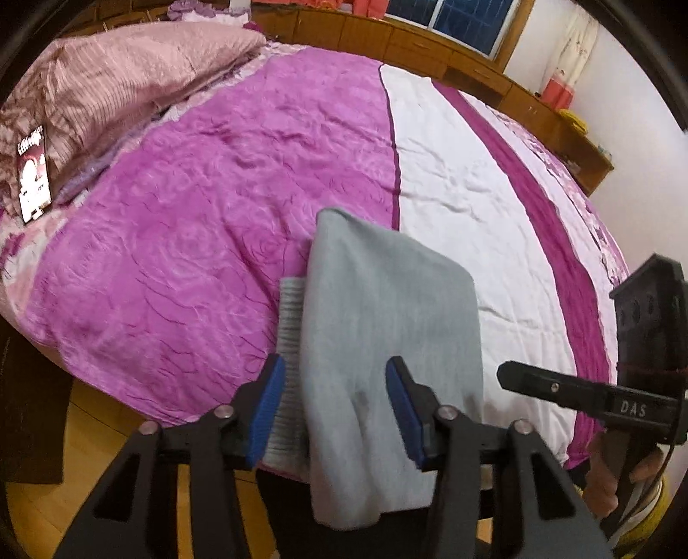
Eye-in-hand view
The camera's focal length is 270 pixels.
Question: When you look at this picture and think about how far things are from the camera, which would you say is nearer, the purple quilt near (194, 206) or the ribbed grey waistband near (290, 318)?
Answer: ribbed grey waistband

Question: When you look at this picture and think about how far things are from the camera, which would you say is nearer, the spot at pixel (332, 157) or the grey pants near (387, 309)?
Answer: grey pants near (387, 309)

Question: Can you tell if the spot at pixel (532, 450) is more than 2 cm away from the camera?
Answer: Yes

